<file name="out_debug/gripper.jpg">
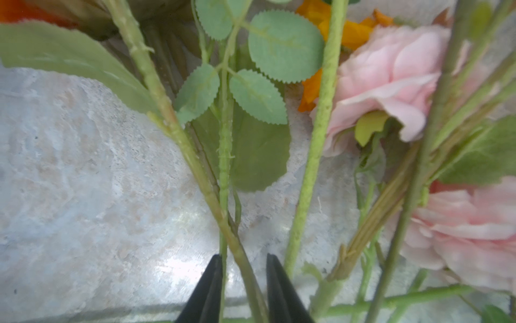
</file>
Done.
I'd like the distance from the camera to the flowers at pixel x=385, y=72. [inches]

2.9 in

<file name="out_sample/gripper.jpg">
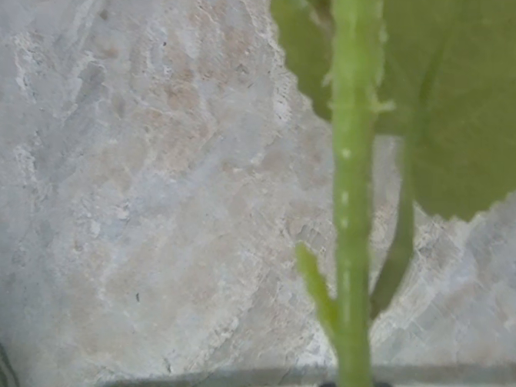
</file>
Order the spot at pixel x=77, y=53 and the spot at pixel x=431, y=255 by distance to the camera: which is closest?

the spot at pixel x=431, y=255

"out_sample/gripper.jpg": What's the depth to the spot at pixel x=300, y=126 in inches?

7.8 in

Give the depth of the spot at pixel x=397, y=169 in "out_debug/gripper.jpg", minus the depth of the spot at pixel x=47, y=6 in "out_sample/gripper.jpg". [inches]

-7.0 in

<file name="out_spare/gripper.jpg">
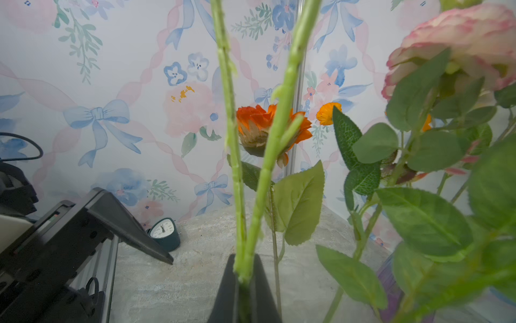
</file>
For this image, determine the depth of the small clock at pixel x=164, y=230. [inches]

21.4 in

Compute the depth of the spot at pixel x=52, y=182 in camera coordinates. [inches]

19.4 in

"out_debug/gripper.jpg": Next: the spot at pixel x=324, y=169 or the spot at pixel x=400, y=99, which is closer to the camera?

the spot at pixel x=400, y=99

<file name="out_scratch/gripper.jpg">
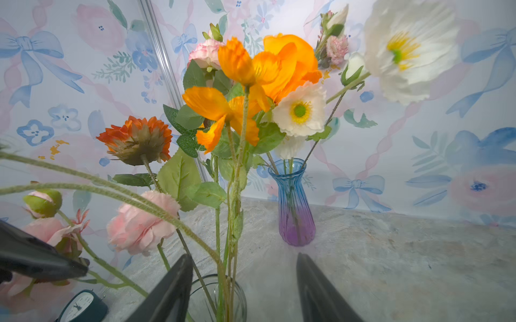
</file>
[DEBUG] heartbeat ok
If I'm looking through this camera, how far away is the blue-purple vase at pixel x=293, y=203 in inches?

19.3 in

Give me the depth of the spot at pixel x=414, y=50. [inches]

5.0 in

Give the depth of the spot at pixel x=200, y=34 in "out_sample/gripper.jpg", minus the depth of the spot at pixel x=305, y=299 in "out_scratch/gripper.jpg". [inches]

5.4 in

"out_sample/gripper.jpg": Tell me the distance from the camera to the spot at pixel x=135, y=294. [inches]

9.4 in

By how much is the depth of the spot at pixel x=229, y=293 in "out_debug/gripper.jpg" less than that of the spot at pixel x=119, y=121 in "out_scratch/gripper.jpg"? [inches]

22.8 in

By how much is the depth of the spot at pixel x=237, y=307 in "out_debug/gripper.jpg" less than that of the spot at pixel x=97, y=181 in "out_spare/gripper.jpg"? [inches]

16.2 in

